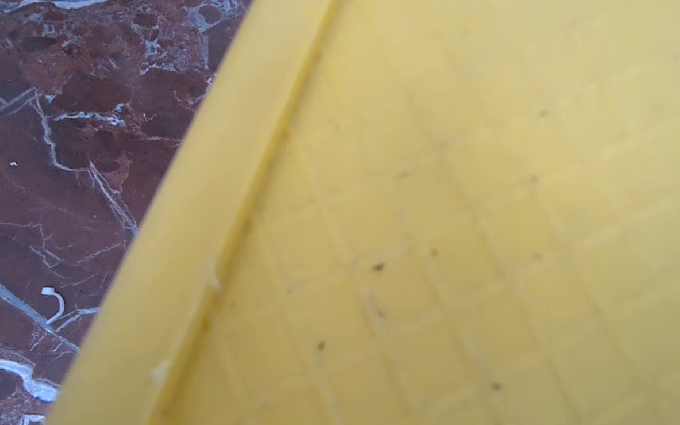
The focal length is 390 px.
### How far back from the lens is point (381,64)? A rough figure will do.
7 cm

### How far does the camera sit from point (44,394)? A rough figure will do.
23 cm

### Give me the depth of point (40,297). A rough figure will do.
26 cm

